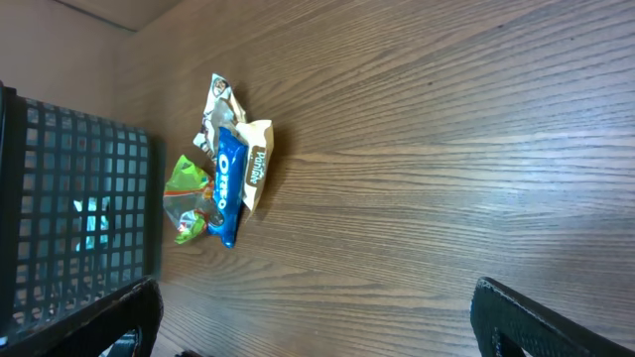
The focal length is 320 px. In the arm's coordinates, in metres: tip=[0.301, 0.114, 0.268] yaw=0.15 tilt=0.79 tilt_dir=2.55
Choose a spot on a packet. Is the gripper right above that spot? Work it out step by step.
Packet: at (232, 149)
Where the gripper would land: (482, 229)
Offset right in the picture ≈ -0.313 m
Offset up in the picture ≈ 0.101 m
Picture right, in the arm's axes = (cos(yaw), sin(yaw)) = (cos(0.15), sin(0.15)) = (0.989, 0.149)
Picture up, in the arm's axes = (-sin(yaw), cos(yaw)) = (-0.149, 0.989)
Move = offset right × picture right + offset up × picture up = -0.313 × (0.989, 0.149) + 0.101 × (-0.149, 0.989) = (-0.325, 0.053) m
Target = tip + move = (0.301, 0.114) + (-0.325, 0.053) = (-0.024, 0.167) m
Distance to move = √((-0.325)² + 0.053²) = 0.329 m
Lined up (within 0.02 m)? 0.329 ≥ 0.02, so no
